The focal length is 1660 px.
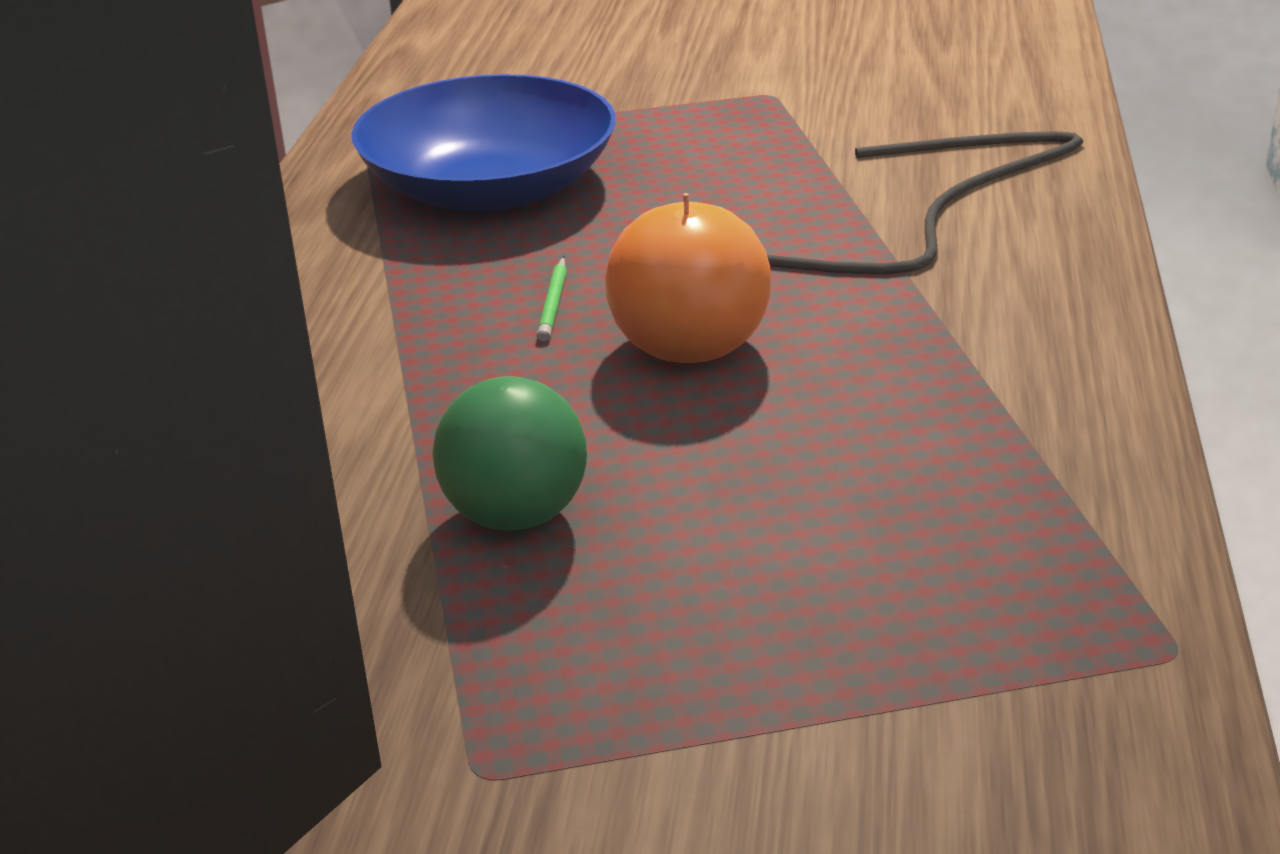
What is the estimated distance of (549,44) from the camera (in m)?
1.227

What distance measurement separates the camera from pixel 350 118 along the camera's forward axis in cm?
112.4

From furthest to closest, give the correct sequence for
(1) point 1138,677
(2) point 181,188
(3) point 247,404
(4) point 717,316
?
1. (4) point 717,316
2. (1) point 1138,677
3. (3) point 247,404
4. (2) point 181,188

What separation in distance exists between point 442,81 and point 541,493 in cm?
45.3

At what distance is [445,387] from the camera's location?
832mm

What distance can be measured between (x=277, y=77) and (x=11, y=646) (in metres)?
3.423

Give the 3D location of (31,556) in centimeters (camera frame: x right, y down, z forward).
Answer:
(-12.8, 2.7, 35.0)

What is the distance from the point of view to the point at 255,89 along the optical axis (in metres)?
0.364

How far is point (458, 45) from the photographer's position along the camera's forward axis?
4.043 feet

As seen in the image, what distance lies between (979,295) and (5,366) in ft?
2.106

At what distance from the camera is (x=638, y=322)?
809mm

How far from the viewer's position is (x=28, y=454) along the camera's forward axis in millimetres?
342

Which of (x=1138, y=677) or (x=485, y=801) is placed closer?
(x=485, y=801)

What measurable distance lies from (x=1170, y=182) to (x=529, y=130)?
2230 mm

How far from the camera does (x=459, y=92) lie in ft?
3.506

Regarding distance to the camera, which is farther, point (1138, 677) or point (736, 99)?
point (736, 99)

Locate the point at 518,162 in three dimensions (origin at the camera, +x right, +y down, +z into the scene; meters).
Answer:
(-0.076, -0.166, 1.044)

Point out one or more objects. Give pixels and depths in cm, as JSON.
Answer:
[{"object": "bowl", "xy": [484, 139], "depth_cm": 106.5}]
